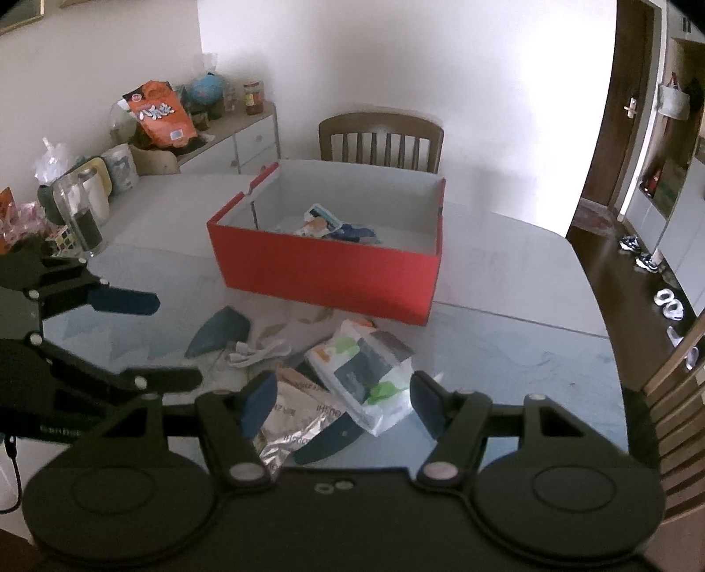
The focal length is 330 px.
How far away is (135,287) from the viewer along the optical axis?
1.476ft

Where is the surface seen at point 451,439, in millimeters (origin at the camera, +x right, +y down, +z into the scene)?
(25, 32, 68)

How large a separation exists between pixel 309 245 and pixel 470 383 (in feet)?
0.76

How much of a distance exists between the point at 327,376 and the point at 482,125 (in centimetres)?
110.8

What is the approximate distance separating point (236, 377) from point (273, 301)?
0.397 feet

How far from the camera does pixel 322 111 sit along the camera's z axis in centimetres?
114.2

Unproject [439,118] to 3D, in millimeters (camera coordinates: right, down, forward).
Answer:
(343, -666, 1031)

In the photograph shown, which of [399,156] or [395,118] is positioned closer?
[395,118]

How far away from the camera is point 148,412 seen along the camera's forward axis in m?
0.07

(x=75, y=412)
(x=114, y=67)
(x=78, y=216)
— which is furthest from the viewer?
(x=114, y=67)

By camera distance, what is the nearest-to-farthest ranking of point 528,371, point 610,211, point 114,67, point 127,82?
point 528,371 → point 114,67 → point 127,82 → point 610,211

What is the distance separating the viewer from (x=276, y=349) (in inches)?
14.40

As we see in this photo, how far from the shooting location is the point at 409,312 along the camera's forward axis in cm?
38.0

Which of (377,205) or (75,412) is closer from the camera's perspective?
(75,412)

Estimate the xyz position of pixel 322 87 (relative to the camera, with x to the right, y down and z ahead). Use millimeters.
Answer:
(-86, -817, 1069)

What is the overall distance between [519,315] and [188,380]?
15.67 inches

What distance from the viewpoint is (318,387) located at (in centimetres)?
29.5

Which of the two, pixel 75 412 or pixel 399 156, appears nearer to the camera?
pixel 75 412

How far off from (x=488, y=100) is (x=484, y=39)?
236 mm

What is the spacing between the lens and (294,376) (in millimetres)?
306

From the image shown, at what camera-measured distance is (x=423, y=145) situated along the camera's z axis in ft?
3.60

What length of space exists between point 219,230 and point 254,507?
36.7cm

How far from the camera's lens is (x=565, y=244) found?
0.52 meters
